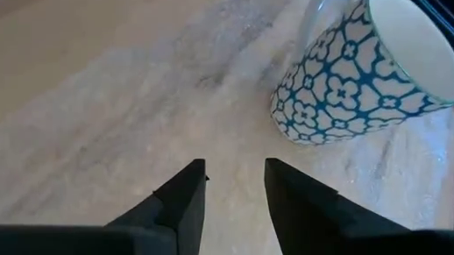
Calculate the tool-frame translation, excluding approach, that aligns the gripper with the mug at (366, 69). Right by 8.6 centimeters, then up by 2.9 centimeters.
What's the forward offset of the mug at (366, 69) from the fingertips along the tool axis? About 7.0 centimeters.
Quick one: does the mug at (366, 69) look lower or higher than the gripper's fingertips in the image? Higher.
